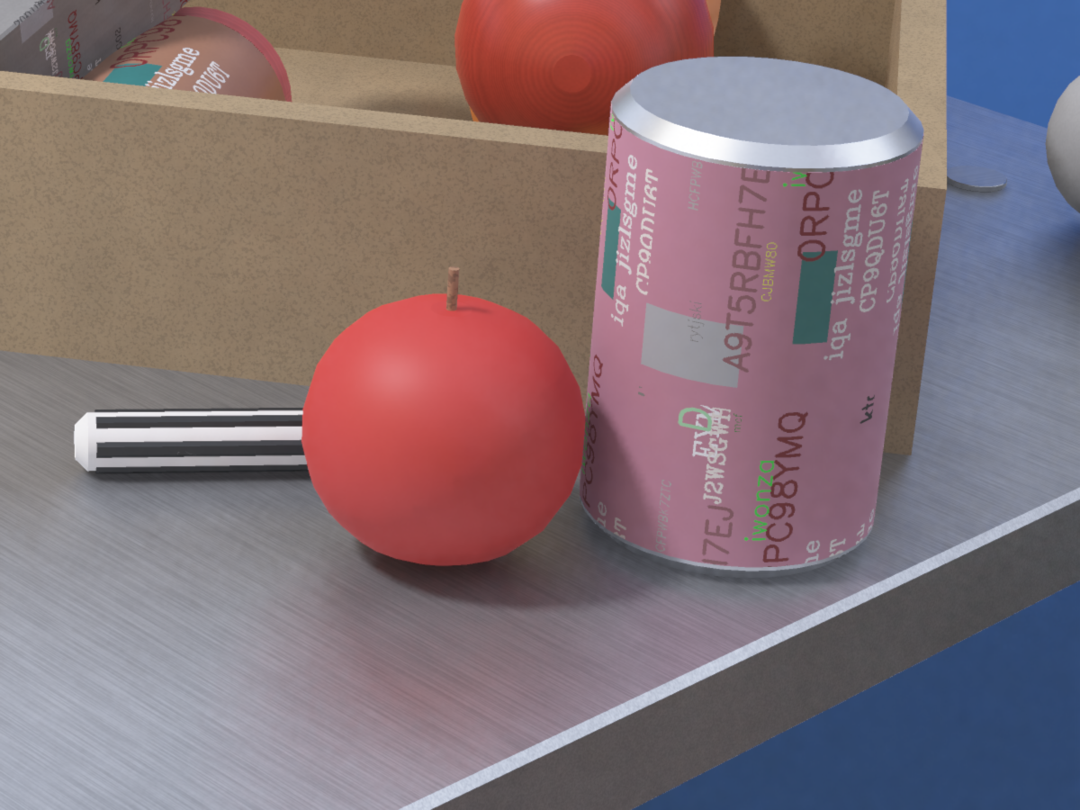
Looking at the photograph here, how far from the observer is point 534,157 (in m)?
0.763

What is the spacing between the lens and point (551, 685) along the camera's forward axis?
0.656 metres

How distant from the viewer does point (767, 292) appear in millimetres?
676

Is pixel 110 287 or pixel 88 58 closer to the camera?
pixel 110 287

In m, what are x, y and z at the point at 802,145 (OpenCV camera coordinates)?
(0.059, -0.059, 0.666)

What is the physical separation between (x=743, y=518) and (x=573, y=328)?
0.102 meters

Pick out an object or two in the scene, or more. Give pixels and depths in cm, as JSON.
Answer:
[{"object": "can", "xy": [747, 312], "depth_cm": 67.8}]

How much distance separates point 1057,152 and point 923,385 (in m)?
0.146

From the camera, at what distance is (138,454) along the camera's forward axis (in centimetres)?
73.1

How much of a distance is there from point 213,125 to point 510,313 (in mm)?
120

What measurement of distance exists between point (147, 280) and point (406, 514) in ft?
0.488

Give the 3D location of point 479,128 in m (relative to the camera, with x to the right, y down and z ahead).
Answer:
(-0.016, -0.072, 0.771)

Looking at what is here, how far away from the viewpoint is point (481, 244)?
30.48 inches

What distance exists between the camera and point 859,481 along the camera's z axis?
0.711 m

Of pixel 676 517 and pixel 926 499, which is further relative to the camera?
pixel 926 499

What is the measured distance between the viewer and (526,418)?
675 mm

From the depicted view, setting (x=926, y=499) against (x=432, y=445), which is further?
(x=926, y=499)

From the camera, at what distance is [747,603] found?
69.9 centimetres
